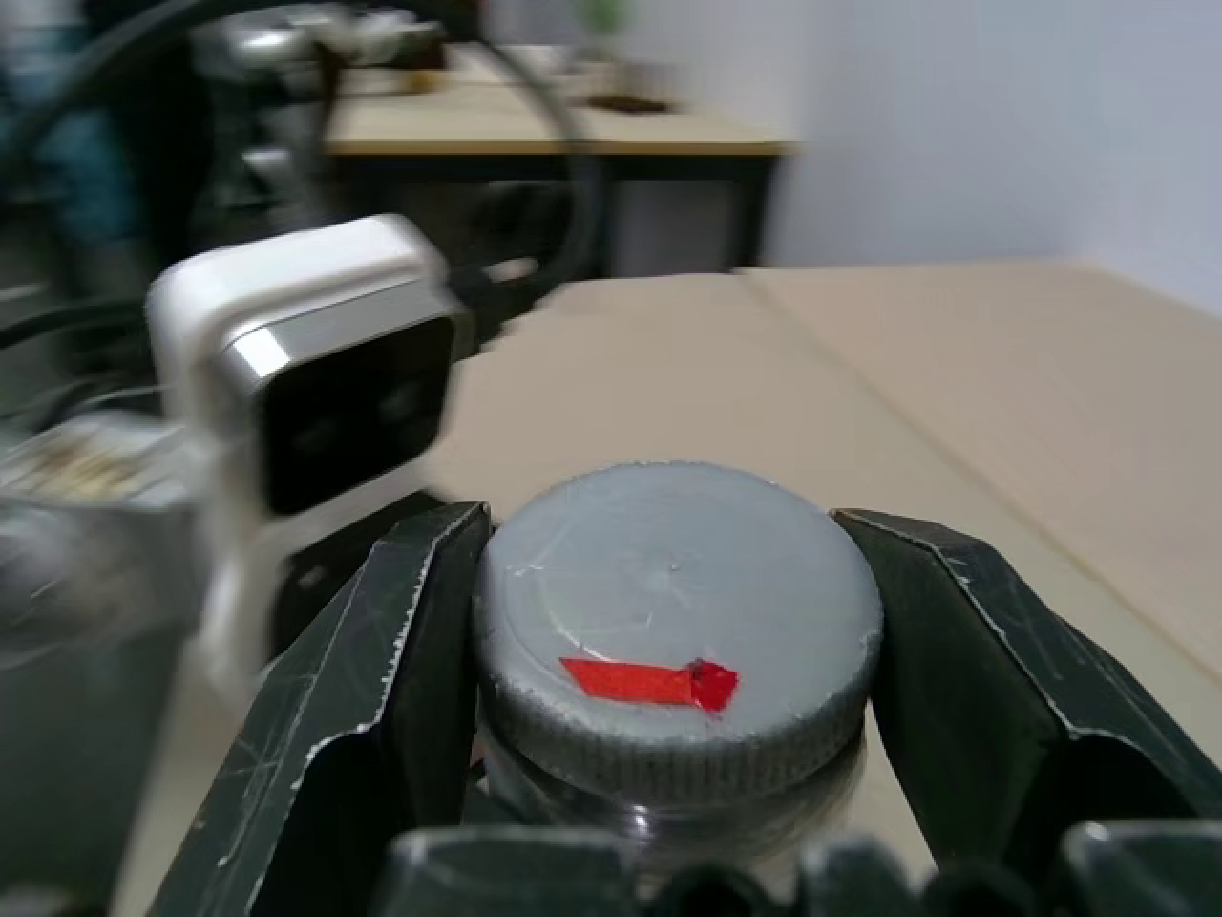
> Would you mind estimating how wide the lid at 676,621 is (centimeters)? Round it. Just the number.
4
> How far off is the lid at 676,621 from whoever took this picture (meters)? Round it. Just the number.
0.08
